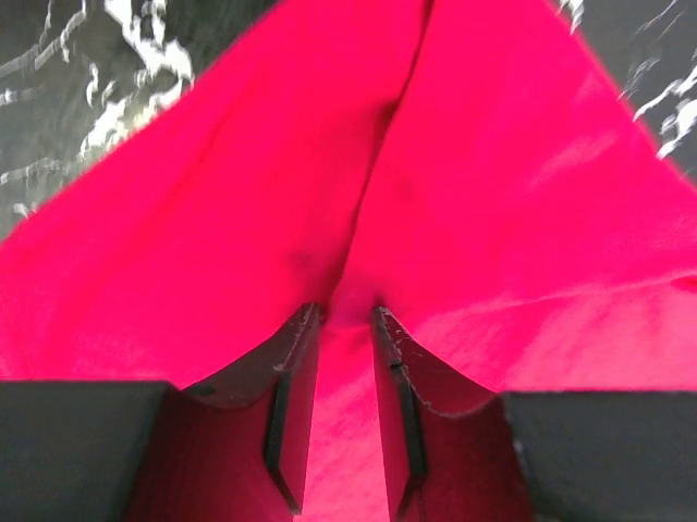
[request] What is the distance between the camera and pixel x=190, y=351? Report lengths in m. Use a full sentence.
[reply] From the lens, pixel x=190, y=351 is about 0.147 m away.
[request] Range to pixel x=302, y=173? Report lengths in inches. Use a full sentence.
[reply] Pixel x=302, y=173 has a depth from the camera of 5.3 in.
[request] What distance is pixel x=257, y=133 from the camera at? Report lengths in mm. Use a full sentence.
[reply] Pixel x=257, y=133 is at a depth of 129 mm.
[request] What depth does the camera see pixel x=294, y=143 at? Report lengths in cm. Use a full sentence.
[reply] The estimated depth of pixel x=294, y=143 from the camera is 13.2 cm.
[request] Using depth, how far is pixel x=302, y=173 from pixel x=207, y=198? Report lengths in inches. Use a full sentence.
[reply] The distance of pixel x=302, y=173 from pixel x=207, y=198 is about 1.2 in.
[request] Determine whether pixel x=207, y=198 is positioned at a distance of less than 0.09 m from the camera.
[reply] No
